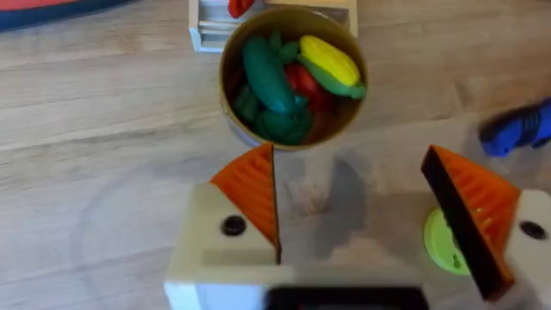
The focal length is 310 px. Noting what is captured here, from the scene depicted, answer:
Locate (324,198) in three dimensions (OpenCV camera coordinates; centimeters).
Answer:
(6.3, 4.9, 38.5)

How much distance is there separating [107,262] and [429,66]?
1.588 feet

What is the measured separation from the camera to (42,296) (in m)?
0.327

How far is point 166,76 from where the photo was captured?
1.292 ft

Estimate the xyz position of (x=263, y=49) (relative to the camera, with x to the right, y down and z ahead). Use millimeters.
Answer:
(-11, -116, 335)

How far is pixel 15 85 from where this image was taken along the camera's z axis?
0.368 meters

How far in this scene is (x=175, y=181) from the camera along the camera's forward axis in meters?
0.368

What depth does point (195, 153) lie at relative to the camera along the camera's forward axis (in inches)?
14.88

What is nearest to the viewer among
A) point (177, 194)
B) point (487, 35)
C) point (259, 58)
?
point (259, 58)

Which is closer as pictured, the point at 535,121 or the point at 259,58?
the point at 259,58

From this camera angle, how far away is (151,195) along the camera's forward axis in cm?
36.1

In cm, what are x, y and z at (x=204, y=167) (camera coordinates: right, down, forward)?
(-8.2, 1.1, 37.5)

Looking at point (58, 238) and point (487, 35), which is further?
point (487, 35)

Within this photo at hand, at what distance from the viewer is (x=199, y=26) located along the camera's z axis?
1.192ft

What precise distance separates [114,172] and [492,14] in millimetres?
591

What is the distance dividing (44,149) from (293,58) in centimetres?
30.0

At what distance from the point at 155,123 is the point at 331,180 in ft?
0.745

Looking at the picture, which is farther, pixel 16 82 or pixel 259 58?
pixel 16 82

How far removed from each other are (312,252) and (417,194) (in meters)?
0.158

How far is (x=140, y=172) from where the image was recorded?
1.197ft

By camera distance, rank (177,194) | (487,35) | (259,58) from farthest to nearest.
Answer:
(487,35)
(177,194)
(259,58)

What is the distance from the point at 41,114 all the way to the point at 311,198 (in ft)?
1.091

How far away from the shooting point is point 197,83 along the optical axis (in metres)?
0.397
